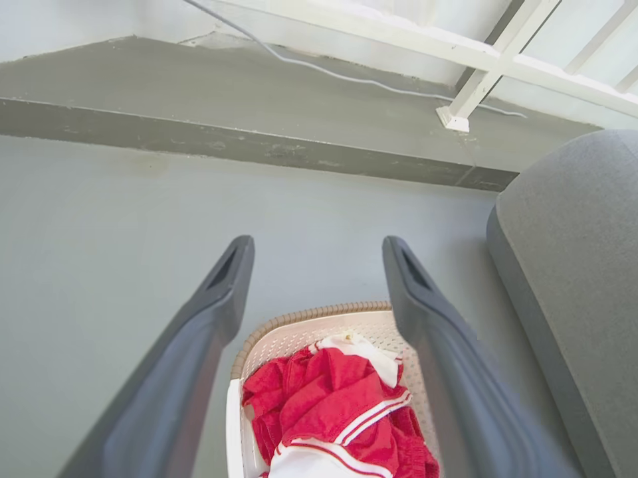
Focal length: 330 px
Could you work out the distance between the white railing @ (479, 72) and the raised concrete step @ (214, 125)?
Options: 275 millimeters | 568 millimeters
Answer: 568 millimeters
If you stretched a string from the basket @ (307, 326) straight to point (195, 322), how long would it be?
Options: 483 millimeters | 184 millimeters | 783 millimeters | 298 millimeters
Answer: 298 millimeters
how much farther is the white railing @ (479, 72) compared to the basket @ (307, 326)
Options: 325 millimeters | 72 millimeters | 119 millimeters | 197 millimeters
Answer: 325 millimeters
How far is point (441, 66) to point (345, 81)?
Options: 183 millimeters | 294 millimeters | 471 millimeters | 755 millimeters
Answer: 294 millimeters
